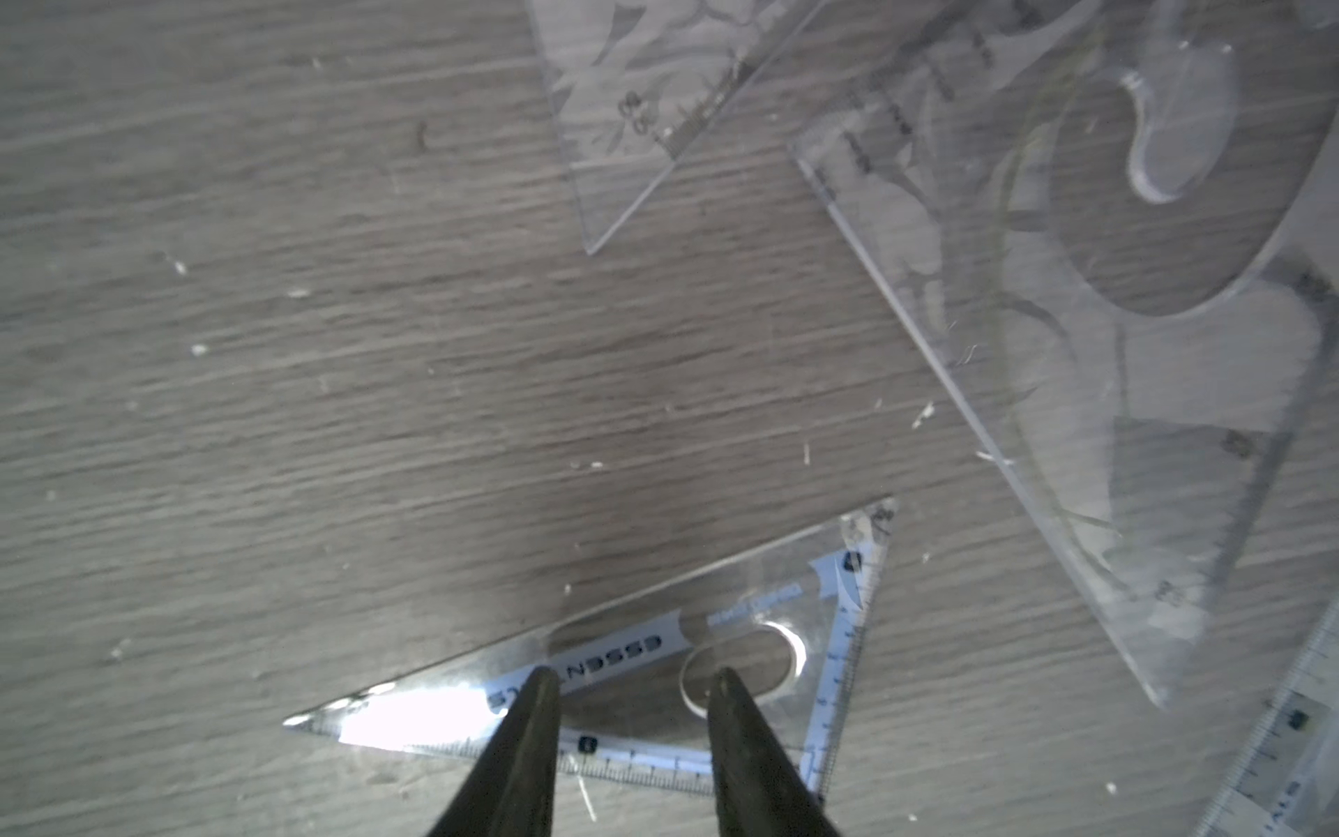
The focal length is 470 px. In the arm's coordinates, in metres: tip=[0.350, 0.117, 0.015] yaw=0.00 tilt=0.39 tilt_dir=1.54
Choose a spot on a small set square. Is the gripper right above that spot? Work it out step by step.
Small set square: at (631, 644)
Going straight down, the gripper lands at: (649, 675)
Offset right in the image ≈ -0.004 m
Offset up in the image ≈ 0.006 m
Image right, in the arm's axes = (cos(yaw), sin(yaw)) = (cos(0.00), sin(0.00)) = (1.000, 0.000)
Image up, in the arm's axes = (-sin(yaw), cos(yaw)) = (0.000, 1.000)
Move = offset right × image right + offset up × image up = -0.004 × (1.000, 0.000) + 0.006 × (0.000, 1.000) = (-0.004, 0.006) m
Target = tip + move = (0.350, 0.117) + (-0.004, 0.006) = (0.346, 0.123) m
Length of the move = √((-0.004)² + 0.006²) = 0.007 m
Lined up (within 0.02 m)? 0.007 < 0.02, so yes
